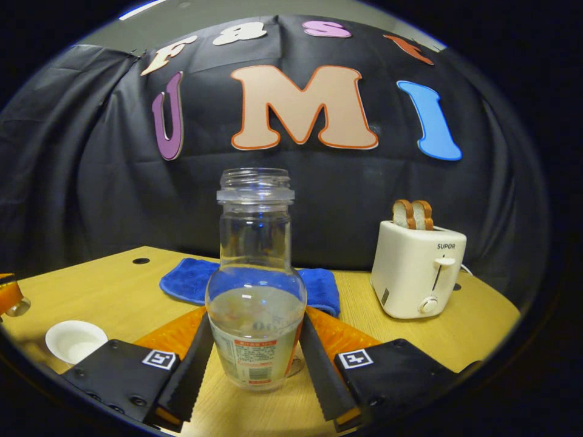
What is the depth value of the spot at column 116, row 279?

About 29.7 centimetres.

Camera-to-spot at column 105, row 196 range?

About 54.9 centimetres.

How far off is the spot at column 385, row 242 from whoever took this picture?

About 35.3 centimetres.

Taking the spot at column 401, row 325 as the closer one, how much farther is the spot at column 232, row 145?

About 23.2 centimetres.

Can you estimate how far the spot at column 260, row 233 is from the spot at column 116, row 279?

About 47.3 centimetres.

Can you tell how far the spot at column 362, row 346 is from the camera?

About 8.1 centimetres.

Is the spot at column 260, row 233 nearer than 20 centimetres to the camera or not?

Yep.

